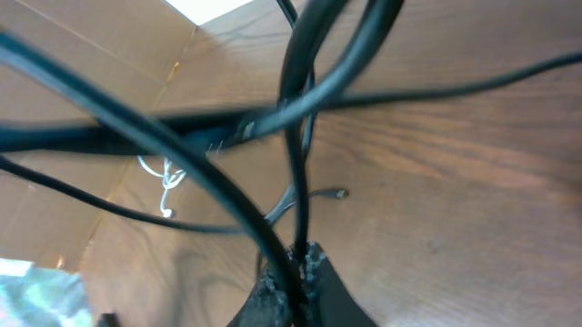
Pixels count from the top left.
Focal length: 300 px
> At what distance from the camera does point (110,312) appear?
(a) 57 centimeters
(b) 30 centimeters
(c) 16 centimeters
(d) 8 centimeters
a
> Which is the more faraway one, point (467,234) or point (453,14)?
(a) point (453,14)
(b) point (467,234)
a
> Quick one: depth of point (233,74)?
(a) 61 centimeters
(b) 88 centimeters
a
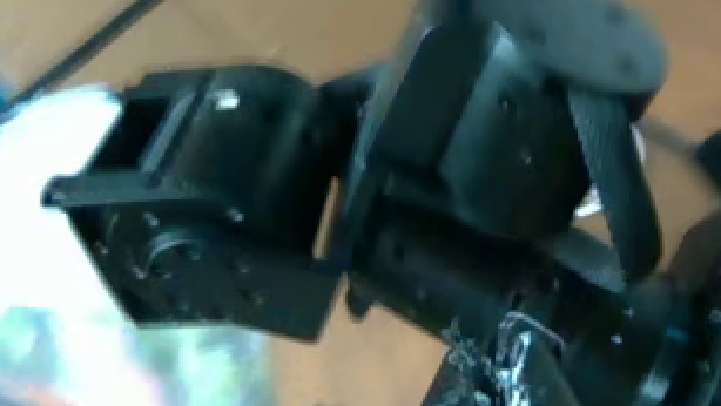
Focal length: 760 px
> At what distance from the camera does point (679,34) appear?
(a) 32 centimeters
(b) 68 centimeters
b
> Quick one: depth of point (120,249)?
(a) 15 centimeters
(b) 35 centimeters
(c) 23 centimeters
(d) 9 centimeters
c
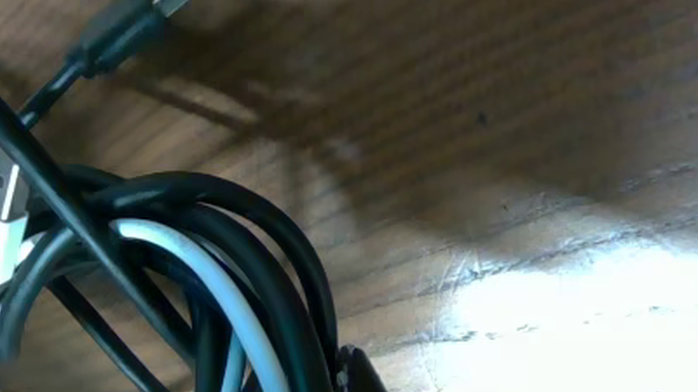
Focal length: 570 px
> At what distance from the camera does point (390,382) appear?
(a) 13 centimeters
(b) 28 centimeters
a
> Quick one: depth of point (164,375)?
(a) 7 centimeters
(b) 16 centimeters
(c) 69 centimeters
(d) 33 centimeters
b
